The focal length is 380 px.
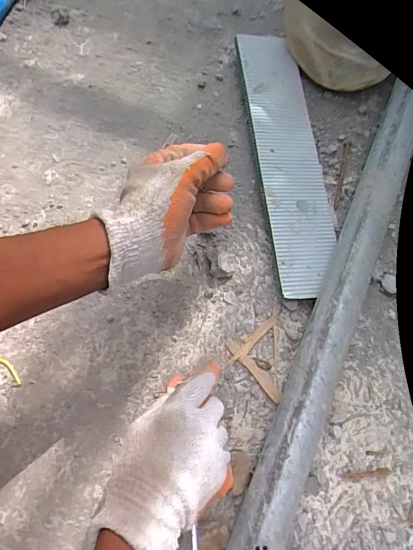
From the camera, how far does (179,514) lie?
0.998 ft

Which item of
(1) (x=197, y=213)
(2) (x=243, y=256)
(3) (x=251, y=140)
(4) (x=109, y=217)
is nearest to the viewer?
(4) (x=109, y=217)

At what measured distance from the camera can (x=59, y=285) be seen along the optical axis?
28.3 centimetres

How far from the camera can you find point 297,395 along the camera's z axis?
379 mm

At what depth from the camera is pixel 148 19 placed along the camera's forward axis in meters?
0.621

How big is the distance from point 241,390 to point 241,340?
0.057 m

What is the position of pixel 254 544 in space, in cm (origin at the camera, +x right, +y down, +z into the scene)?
(4.3, 24.0, 33.9)

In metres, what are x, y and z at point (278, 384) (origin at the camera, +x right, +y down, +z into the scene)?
(0.083, 0.127, 0.440)

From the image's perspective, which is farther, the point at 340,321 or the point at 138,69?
the point at 138,69

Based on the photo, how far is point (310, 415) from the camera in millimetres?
369

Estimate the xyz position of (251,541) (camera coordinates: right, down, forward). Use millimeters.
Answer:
(40, 239, 340)

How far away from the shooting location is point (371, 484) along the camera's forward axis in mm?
407

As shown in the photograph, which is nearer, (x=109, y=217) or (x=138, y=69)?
(x=109, y=217)

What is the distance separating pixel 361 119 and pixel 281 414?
43.6cm

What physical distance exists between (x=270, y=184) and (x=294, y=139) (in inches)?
3.36

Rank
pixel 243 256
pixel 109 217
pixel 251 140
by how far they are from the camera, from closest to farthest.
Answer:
pixel 109 217
pixel 243 256
pixel 251 140

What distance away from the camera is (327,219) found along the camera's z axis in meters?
0.501

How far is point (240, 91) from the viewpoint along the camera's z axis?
573 millimetres

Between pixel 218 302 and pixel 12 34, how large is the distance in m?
0.525

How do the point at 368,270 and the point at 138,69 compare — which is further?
the point at 138,69

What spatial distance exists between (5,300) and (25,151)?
1.162 ft

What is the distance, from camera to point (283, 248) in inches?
18.31

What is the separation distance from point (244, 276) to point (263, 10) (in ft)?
1.571
